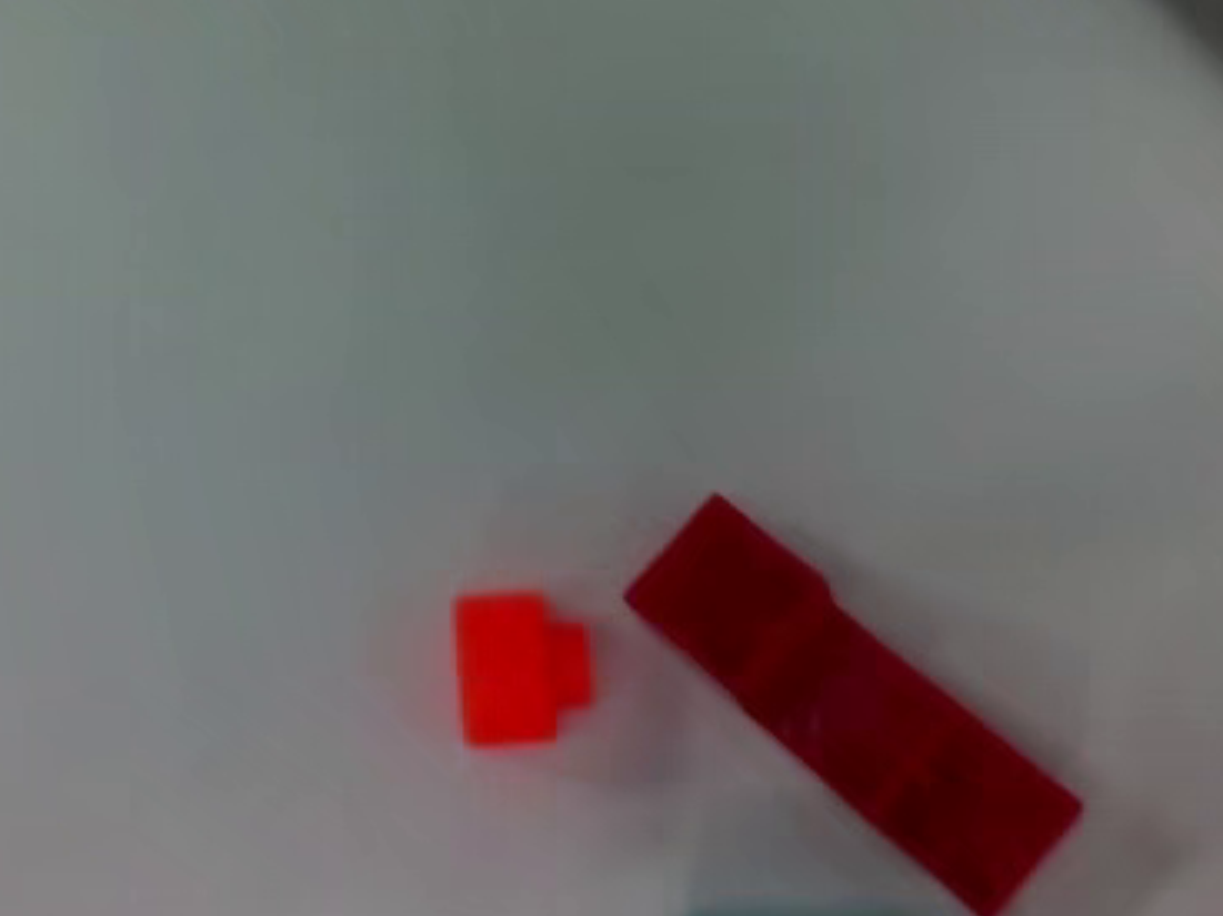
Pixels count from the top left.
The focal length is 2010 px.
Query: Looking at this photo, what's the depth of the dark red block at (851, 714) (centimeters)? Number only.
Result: 22.2
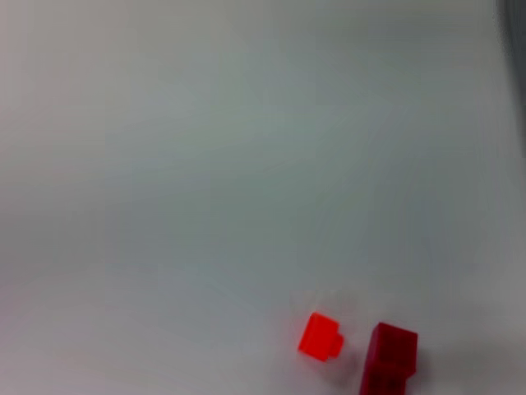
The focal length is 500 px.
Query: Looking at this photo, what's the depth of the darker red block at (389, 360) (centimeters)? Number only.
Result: 19.8
